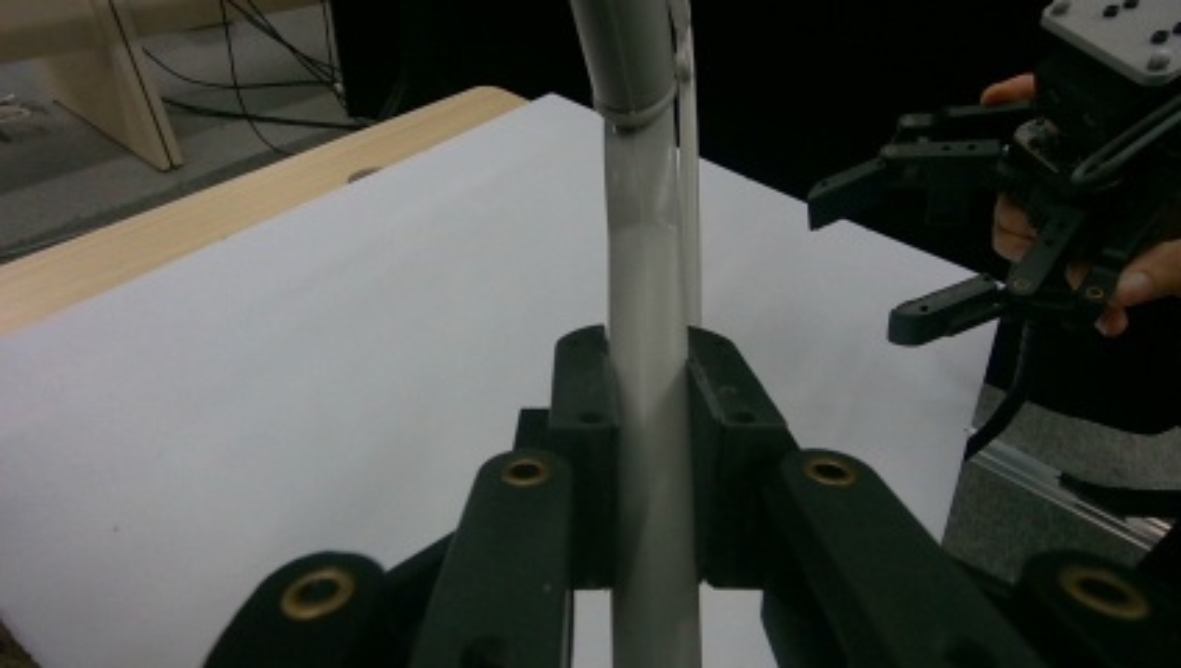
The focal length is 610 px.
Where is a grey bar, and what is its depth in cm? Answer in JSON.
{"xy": [647, 363], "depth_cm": 9.5}
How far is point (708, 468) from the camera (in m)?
0.080
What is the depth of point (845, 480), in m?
0.068
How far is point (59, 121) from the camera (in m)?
1.587
